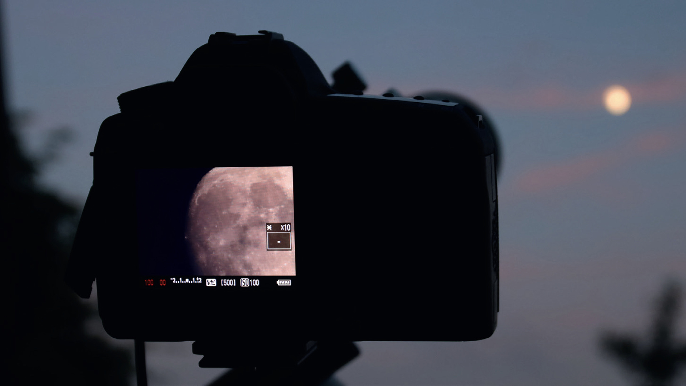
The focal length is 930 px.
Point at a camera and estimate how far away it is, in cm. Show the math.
Location: (287, 209)
Endpoints: (91, 192), (496, 223)
Span in pixels = √((496 - 91)² + (223 - 192)²) = 406 px
Actual span ≈ 14.5 cm
Depth = focal length × actual span / span in pixels = 930 × 14.5 / 406 = 33.2 cm
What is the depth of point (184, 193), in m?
0.334
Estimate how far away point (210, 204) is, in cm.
33.1
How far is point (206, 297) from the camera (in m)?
0.339
